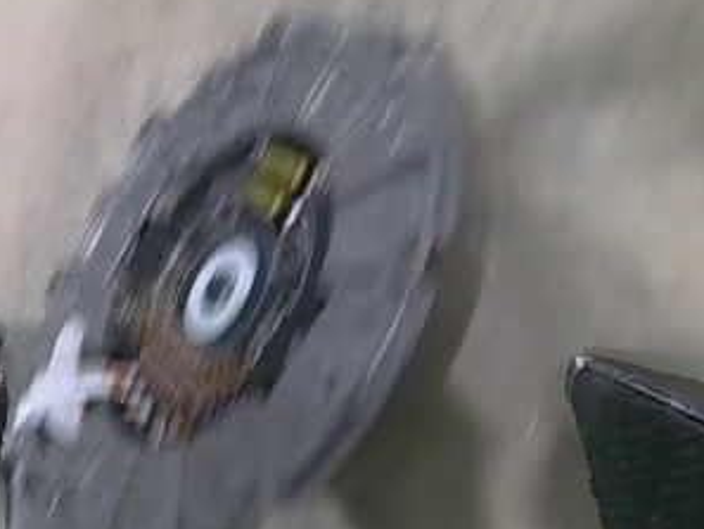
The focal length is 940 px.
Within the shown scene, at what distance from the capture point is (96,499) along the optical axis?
0.421ft

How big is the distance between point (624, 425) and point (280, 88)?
0.231 feet

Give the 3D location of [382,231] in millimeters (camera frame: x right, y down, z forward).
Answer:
(3, -4, 111)

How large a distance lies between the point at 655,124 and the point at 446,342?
0.110 feet

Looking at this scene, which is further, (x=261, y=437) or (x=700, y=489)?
(x=261, y=437)

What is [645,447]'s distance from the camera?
0.293 feet

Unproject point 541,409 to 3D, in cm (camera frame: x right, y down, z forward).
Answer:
(2.0, 1.6, 10.4)

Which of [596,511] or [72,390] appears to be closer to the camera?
[596,511]

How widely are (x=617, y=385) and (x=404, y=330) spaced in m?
0.02

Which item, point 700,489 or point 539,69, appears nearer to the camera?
point 700,489

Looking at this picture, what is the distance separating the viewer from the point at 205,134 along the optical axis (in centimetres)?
14.7

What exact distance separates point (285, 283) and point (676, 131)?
0.05 meters

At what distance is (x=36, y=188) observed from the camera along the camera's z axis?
233 millimetres

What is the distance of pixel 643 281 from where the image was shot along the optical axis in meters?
0.10

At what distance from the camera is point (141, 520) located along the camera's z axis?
0.394 feet

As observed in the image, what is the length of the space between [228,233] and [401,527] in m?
0.05

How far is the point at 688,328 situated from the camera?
93mm

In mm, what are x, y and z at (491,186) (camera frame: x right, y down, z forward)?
(16, -9, 113)

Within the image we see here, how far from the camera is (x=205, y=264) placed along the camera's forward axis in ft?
0.45

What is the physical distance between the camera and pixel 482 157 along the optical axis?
11.5 cm
